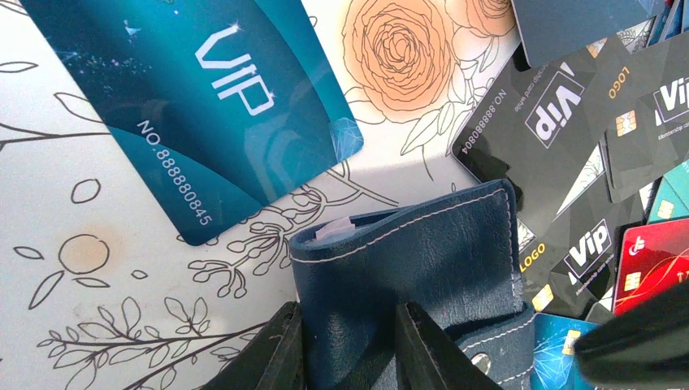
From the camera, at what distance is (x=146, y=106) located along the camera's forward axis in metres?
0.077

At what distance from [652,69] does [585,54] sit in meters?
0.041

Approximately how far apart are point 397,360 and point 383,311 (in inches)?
0.60

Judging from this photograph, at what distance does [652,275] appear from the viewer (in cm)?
17.1

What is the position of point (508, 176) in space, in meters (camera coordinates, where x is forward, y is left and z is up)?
(0.123, -0.057, 0.006)

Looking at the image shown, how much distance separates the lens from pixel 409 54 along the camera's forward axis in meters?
0.104

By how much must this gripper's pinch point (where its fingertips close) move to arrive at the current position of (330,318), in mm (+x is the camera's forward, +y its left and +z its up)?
(-15, 5, 6)

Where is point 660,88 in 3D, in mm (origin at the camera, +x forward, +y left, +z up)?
(151, -136, 46)

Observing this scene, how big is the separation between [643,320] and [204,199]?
0.343ft

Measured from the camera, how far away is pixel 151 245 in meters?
0.081

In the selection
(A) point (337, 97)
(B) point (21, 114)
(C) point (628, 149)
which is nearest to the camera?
(B) point (21, 114)

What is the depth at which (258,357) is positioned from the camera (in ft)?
0.205

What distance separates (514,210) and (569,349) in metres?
0.086

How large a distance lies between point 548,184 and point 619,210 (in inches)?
2.22

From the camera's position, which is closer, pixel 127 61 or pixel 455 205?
pixel 127 61

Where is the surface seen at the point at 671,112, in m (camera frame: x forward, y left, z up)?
(0.155, -0.145, 0.036)

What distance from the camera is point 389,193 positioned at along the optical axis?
107 millimetres

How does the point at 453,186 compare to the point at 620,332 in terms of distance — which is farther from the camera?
the point at 453,186

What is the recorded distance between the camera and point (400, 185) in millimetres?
108

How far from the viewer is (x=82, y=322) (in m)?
0.077

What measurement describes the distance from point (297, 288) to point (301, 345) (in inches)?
0.63

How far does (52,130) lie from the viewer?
0.234 feet

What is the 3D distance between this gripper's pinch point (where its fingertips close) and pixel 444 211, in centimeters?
3.9

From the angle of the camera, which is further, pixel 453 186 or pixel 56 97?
pixel 453 186

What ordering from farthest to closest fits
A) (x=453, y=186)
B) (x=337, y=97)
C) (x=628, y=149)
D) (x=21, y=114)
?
(x=628, y=149)
(x=453, y=186)
(x=337, y=97)
(x=21, y=114)

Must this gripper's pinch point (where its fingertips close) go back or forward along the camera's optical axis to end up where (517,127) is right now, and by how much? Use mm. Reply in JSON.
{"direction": "forward", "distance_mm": 28}

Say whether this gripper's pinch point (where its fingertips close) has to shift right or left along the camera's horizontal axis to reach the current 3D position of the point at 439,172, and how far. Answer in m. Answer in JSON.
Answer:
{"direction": "right", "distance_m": 0.028}
